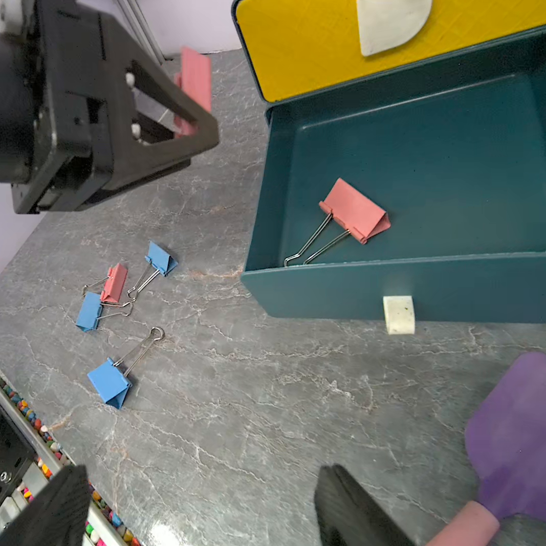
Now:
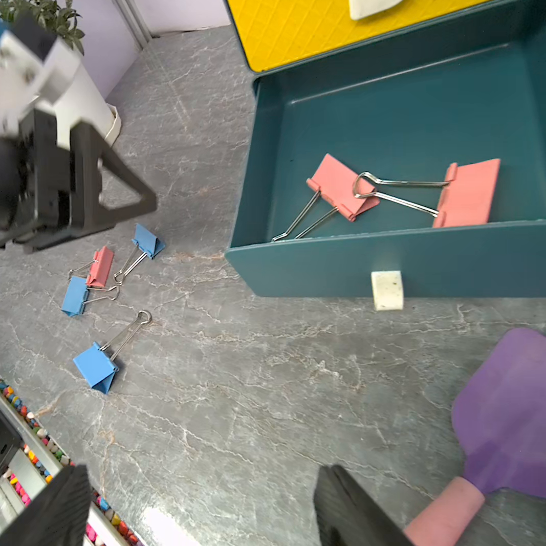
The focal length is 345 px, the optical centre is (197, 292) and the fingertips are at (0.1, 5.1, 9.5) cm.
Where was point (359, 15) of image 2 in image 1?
[369, 52]
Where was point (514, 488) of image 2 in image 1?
[529, 514]
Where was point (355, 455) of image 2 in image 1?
[368, 476]
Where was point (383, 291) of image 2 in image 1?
[394, 316]
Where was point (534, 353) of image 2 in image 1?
out of view
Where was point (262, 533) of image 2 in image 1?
out of view
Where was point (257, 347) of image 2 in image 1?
[269, 365]
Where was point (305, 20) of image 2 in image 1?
[317, 55]
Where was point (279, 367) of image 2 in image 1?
[291, 386]
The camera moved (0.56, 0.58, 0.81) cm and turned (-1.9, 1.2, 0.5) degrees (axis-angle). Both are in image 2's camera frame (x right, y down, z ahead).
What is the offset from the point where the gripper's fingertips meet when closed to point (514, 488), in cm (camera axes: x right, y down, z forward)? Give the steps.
Same point in image 1: (529, 514)
Lens distortion: small
Corrected for the turn = (529, 514) rotated by (1.9, -1.2, -0.5) degrees = (511, 491)
Parallax in x = 511 - 514 = -3 px, too small to triangulate
Depth by eye ≈ 20.9 cm
Right of the camera ≈ 19.2 cm
Down from the camera ≈ 11.2 cm
Offset = (right, down, depth) - fingertips = (19.2, 11.2, 20.9) - (0.1, 5.1, 9.5) = (19.1, 6.1, 11.4) cm
Between the fingers? no
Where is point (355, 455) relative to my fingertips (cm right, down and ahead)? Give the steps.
Same point in image 1: (368, 476)
Lens distortion: small
Corrected for the turn = (368, 476) rotated by (1.9, -1.2, -0.5) degrees = (358, 458)
Parallax in x = 358 - 355 = 3 px, too small to triangulate
Depth by eye ≈ 25.7 cm
Right of the camera ≈ 11.8 cm
Down from the camera ≈ 11.4 cm
Offset = (right, down, depth) - fingertips = (11.8, 11.4, 25.7) - (0.1, 5.1, 9.5) = (11.7, 6.3, 16.2) cm
Between the fingers? no
